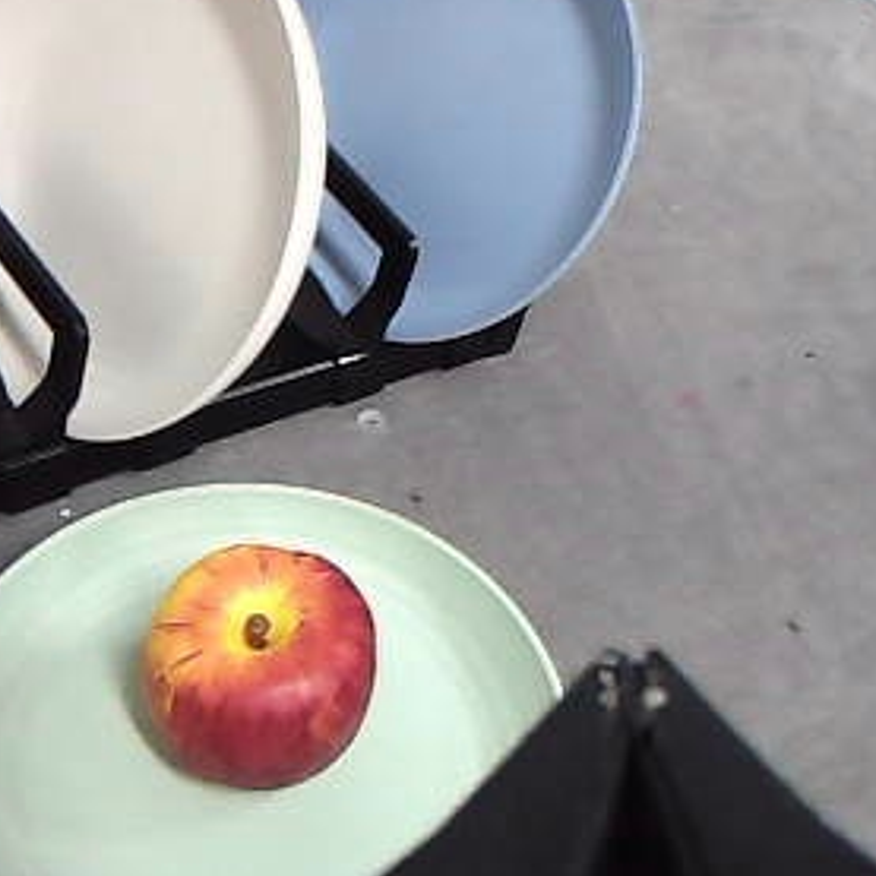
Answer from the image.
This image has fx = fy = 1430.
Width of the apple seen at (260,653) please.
Something like 7.0 cm.
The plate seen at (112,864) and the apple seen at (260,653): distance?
I get 7.6 cm.
